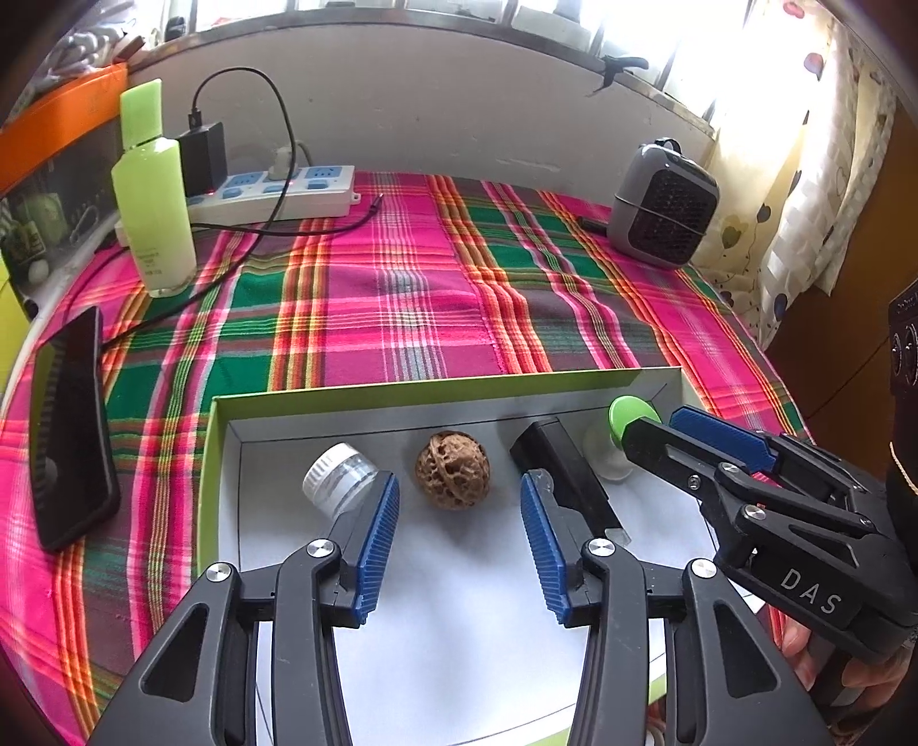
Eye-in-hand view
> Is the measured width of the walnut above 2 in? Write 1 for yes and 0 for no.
0
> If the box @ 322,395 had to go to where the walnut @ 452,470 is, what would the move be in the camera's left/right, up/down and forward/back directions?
2.0 in to the right, then 1.1 in down, then 0.0 in forward
